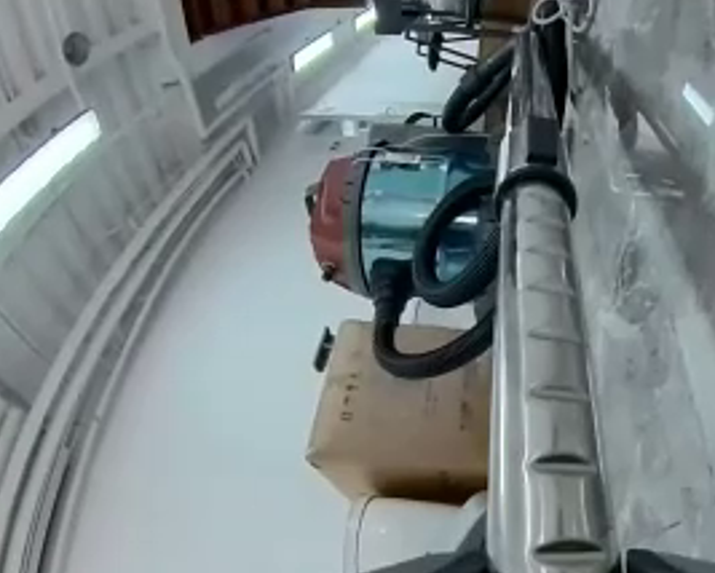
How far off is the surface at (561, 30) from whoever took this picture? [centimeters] 45.5 centimeters
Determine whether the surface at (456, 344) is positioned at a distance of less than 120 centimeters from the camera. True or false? true
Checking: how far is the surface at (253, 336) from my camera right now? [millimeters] 2919 millimeters
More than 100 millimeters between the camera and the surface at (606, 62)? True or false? true
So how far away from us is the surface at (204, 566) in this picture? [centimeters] 196.6 centimeters
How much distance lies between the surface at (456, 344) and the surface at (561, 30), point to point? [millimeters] 446 millimeters
